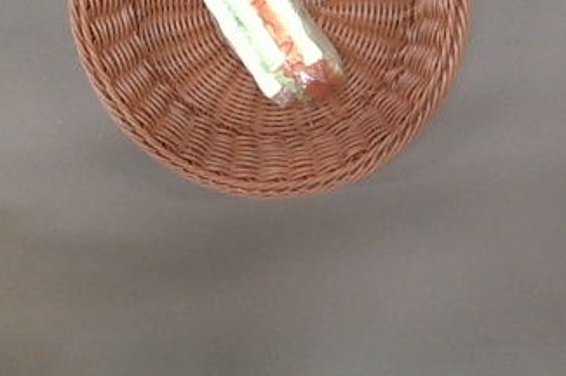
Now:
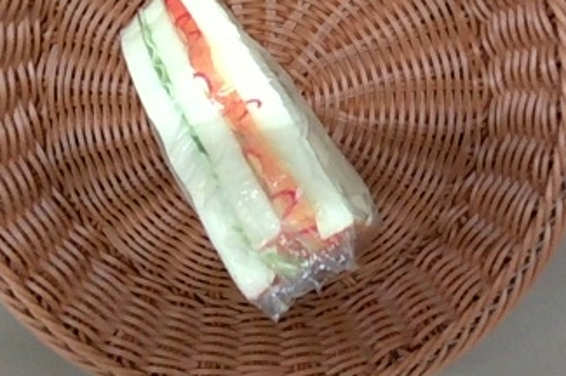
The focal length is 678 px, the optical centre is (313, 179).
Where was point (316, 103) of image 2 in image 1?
[306, 2]
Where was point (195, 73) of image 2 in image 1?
out of view
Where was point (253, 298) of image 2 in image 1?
[271, 97]
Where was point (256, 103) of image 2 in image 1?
out of view
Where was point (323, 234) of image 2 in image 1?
[306, 63]
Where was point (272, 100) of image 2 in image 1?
out of view
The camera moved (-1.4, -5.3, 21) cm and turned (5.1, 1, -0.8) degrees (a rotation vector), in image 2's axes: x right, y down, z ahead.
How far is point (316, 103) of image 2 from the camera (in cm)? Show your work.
Same point in image 1: (306, 2)
Lens distortion: small
With the camera's turn undone = (306, 2) rotated by (-5.1, -1, 0.8) degrees = (296, 65)
Parallax in y = 65 - 103 = -38 px
Pixels from centre = 65 - 179 = -114 px
Depth = (focal length * move down - pixels from centre * move ahead) / parallax = (678 * (-5.3) - (-114) * 21) / (-38) = (-3593.4 - (-2394)) / (-38) = -1199.4 / (-38) = 31.6 cm
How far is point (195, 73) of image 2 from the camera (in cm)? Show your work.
Same point in image 1: out of view, so can't triangulate
Depth: about 26.3 cm
